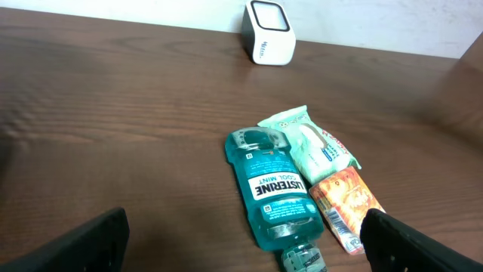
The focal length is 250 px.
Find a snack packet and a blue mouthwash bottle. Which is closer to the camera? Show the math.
Snack packet: at (344, 199), depth ~ 23.7 cm
Blue mouthwash bottle: at (284, 215), depth ~ 21.2 cm
Compare the depths: 21.2 < 23.7
Closer: blue mouthwash bottle
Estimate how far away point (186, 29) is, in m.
0.541
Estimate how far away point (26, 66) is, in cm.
33.8
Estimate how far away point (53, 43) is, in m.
0.391
